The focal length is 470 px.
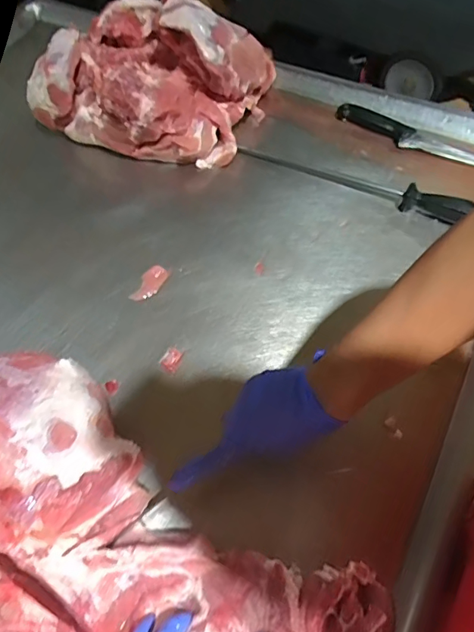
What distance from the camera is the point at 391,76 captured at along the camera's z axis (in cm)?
191.3

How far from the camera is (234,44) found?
755 mm

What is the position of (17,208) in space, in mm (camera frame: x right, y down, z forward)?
(-345, -168, 730)

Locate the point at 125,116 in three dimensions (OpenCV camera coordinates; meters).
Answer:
(-0.175, -0.313, 0.732)

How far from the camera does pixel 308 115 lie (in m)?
0.843

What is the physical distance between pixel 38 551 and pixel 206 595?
0.161 metres

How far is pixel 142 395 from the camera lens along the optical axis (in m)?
0.584

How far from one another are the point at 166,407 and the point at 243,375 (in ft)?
0.344

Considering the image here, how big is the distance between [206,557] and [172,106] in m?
0.661

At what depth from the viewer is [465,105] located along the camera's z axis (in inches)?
75.55

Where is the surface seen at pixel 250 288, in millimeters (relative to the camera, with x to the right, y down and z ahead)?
(19, -39, 670)

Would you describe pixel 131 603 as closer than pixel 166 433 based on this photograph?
Yes

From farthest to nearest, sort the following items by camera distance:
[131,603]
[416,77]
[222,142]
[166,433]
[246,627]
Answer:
[416,77] → [222,142] → [166,433] → [131,603] → [246,627]

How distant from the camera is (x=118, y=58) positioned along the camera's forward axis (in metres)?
0.768

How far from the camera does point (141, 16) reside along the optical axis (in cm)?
85.1

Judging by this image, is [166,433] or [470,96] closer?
[166,433]

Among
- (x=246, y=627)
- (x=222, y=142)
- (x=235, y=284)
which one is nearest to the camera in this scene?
(x=246, y=627)

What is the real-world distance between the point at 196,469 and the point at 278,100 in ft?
2.287

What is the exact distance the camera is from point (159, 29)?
0.737m

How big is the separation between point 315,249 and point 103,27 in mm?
556

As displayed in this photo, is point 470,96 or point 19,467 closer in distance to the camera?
point 19,467

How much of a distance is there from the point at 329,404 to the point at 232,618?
0.202 metres

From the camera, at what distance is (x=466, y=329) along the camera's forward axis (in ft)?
1.116
